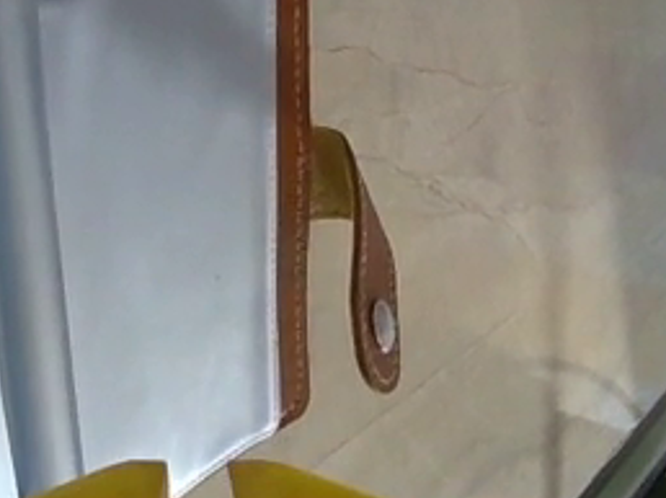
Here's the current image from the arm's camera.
[INFO] the point at (347, 52) distance from lens: 22 cm
[INFO] deeper of the point at (527, 117) and the holder at (24, 259): the point at (527, 117)
[INFO] the point at (212, 341) distance to camera: 19 cm
